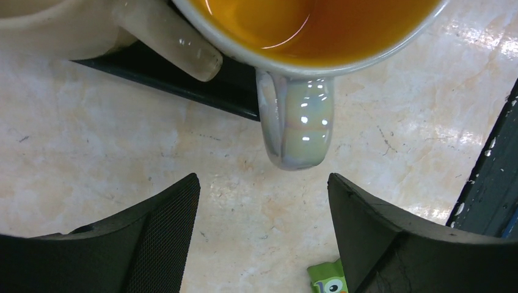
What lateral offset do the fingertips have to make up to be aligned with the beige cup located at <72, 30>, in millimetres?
67 millimetres left.
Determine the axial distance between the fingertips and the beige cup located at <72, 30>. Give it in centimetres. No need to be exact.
1 centimetre.
